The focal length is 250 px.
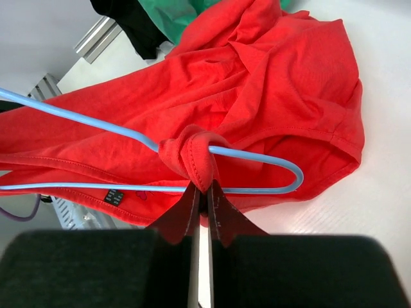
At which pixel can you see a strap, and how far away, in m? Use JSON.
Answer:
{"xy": [196, 157], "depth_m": 0.122}

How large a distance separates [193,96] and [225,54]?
7.7cm

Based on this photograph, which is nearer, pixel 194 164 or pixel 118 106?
pixel 194 164

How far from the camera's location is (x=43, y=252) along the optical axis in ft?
0.108

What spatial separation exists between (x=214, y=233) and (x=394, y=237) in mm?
256

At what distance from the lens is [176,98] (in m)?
0.298

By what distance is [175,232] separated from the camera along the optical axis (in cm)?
7.5

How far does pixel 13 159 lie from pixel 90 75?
1.294 feet

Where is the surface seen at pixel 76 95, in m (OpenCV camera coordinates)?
(-0.146, -0.070, 0.280)

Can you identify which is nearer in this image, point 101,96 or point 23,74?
point 101,96

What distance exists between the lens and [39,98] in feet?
2.040

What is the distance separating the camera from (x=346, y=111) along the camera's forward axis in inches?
10.04

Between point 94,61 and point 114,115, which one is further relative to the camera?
point 94,61

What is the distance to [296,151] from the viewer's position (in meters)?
0.273

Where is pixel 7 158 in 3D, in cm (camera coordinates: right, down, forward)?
(-18.4, 0.1, 22.9)

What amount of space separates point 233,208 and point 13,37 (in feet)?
2.282

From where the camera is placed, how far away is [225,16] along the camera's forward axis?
0.309 metres

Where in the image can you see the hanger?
(257, 156)

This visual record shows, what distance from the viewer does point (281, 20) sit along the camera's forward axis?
301 mm
